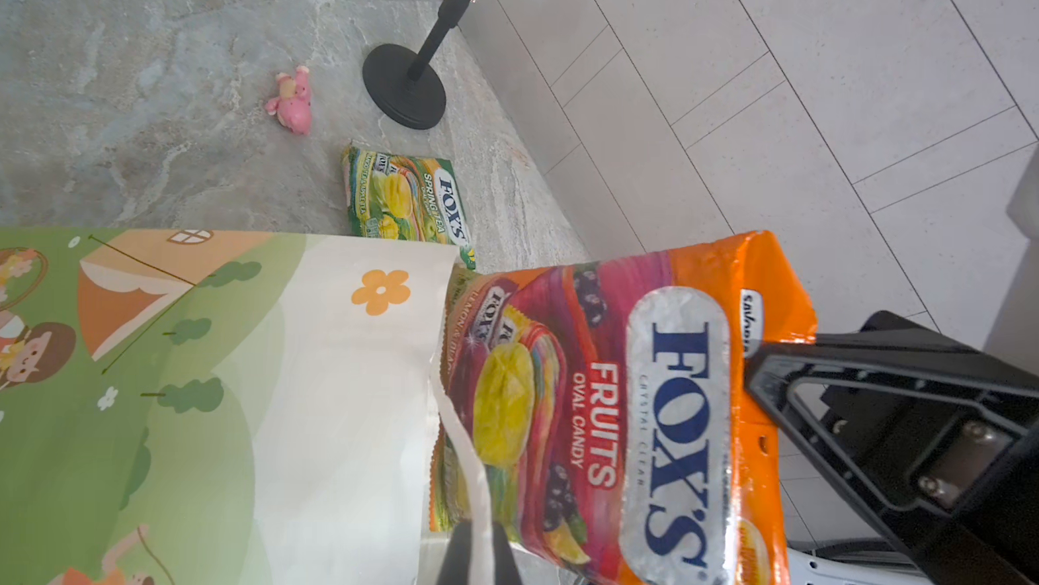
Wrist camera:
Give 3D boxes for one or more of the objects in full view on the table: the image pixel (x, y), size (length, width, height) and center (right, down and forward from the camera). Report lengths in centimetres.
- pink pig figurine: [291, 108]; [6.1, 3.6, 4.0]; [-24.0, -18.8, 43.7] cm

